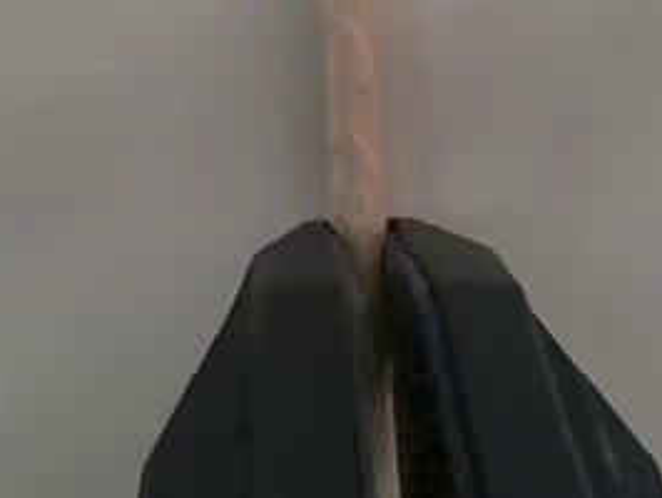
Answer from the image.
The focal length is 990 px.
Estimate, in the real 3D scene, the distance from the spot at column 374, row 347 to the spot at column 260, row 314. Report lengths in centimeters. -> 1.7 cm
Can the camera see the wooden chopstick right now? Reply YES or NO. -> YES
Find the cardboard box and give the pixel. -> can't see any cardboard box
